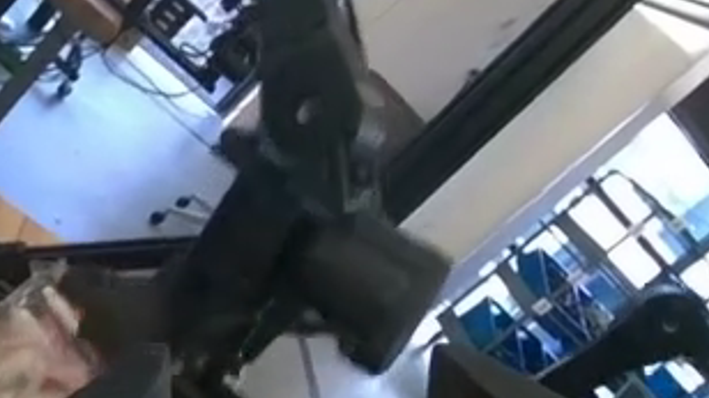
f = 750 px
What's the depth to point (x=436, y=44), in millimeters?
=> In this image, the depth of point (x=436, y=44) is roughly 4602 mm.
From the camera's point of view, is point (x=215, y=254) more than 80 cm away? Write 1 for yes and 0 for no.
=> 0
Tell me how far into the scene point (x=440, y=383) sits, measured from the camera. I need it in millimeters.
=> The estimated depth of point (x=440, y=383) from the camera is 102 mm.
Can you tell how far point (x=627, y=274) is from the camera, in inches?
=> Looking through the camera, point (x=627, y=274) is about 201.0 in away.
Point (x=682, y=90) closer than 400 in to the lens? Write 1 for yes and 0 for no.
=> 1
